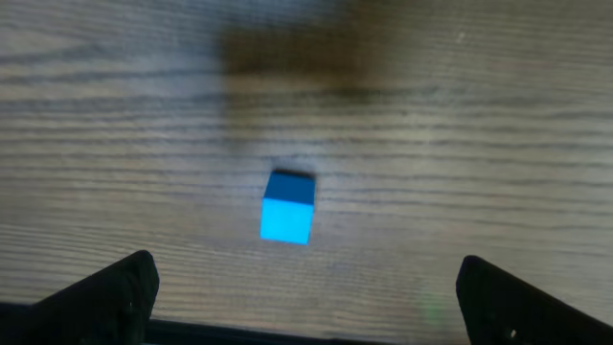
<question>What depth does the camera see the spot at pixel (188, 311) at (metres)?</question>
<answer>0.253 meters</answer>
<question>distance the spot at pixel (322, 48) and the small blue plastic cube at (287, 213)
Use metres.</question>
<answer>0.085 meters</answer>
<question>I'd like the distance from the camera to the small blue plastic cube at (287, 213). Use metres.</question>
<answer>0.167 meters</answer>
